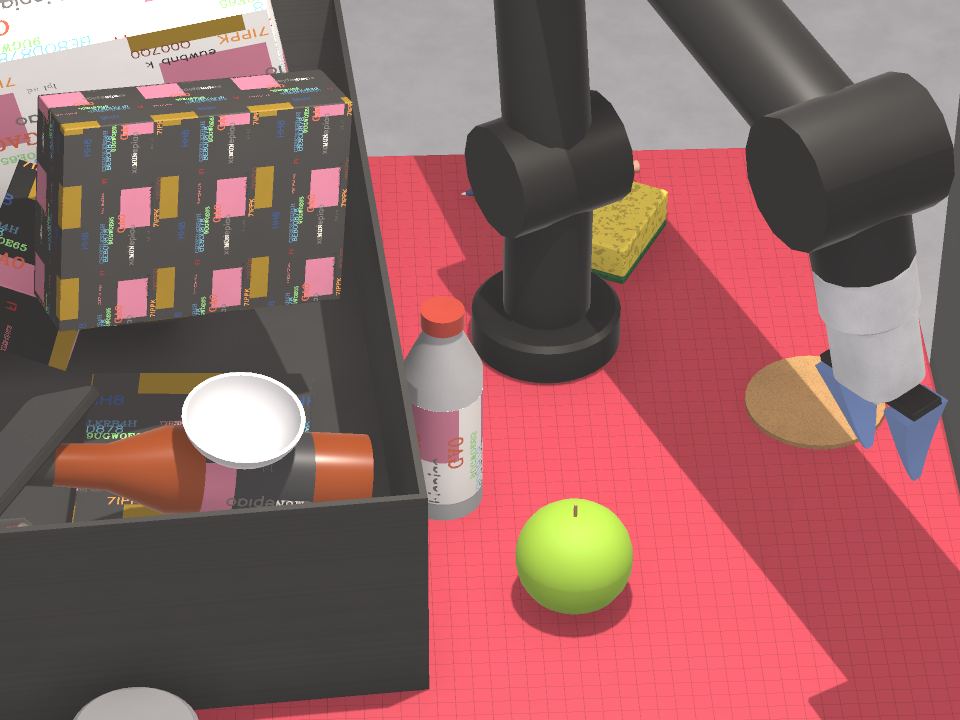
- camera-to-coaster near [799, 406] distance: 251 cm
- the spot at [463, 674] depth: 230 cm
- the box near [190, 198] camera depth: 233 cm
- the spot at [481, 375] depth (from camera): 236 cm
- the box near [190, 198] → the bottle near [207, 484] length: 19 cm
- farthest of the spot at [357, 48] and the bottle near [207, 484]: the spot at [357, 48]
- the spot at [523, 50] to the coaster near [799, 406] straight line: 34 cm
